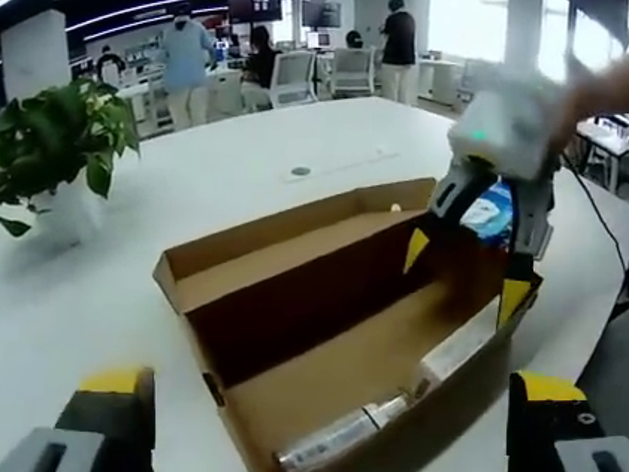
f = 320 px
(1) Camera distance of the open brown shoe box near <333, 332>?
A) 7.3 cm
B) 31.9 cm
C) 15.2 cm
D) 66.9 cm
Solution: B) 31.9 cm
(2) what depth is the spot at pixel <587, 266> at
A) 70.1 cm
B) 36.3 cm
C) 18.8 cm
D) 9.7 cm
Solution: B) 36.3 cm
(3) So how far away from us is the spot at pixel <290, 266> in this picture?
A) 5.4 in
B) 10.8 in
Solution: B) 10.8 in
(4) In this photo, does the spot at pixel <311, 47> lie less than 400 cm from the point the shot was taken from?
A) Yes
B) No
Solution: A) Yes
